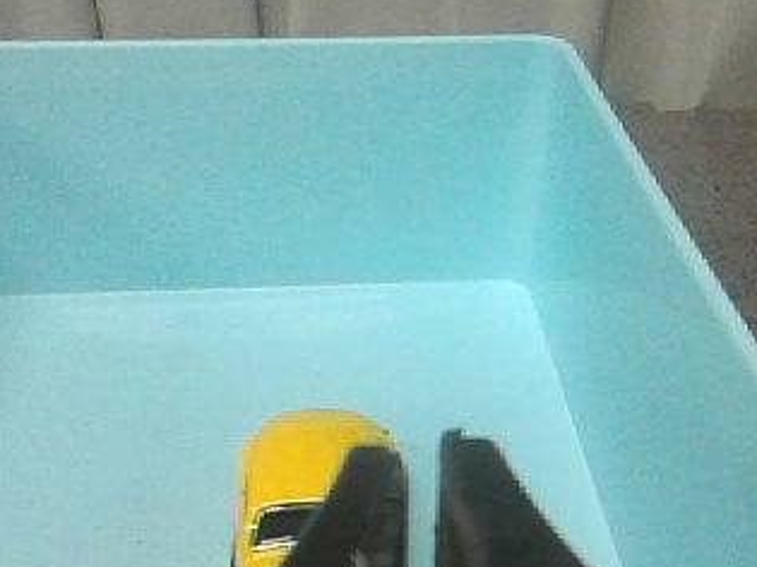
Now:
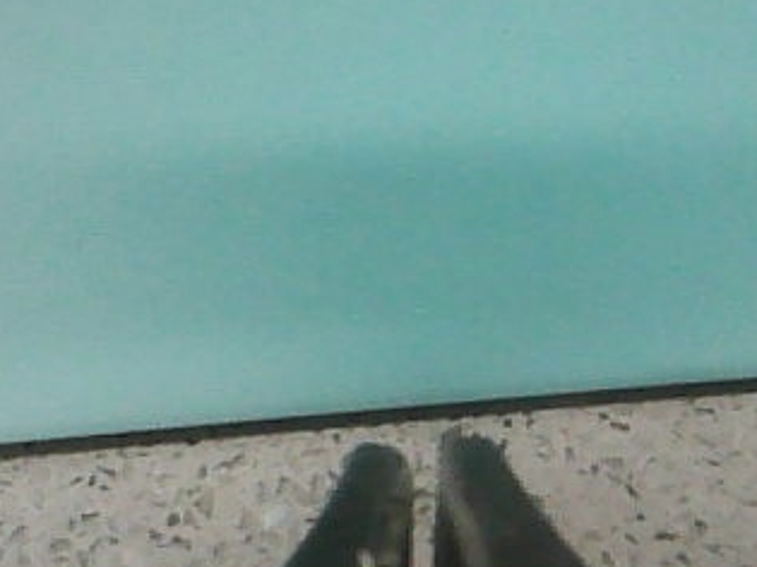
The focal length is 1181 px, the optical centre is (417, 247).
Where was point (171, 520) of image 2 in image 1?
out of view
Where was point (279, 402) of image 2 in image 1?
out of view
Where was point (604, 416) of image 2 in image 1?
out of view
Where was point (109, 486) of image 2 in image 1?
out of view
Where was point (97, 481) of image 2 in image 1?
out of view
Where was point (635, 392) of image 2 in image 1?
out of view
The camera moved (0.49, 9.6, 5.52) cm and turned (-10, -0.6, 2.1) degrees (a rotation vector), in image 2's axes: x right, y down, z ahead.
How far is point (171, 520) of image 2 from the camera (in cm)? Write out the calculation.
Match in image 1: out of view, so can't triangulate
Estimated depth ≈ 16.4 cm
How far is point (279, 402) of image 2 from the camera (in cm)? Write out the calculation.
Match in image 1: out of view, so can't triangulate
Estimated depth ≈ 17.0 cm
